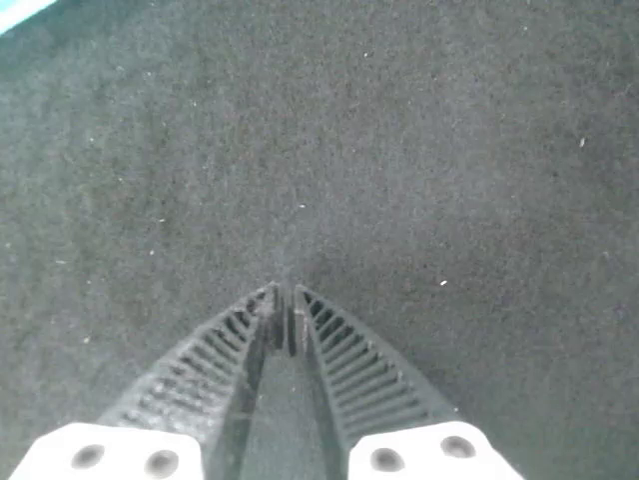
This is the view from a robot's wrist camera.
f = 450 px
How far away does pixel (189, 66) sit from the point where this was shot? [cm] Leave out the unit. 14.6
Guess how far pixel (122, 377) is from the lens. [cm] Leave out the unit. 13.9
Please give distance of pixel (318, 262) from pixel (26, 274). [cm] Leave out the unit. 9.2
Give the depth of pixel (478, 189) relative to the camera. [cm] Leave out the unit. 13.8
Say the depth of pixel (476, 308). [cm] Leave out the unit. 13.7
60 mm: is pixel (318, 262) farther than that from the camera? yes
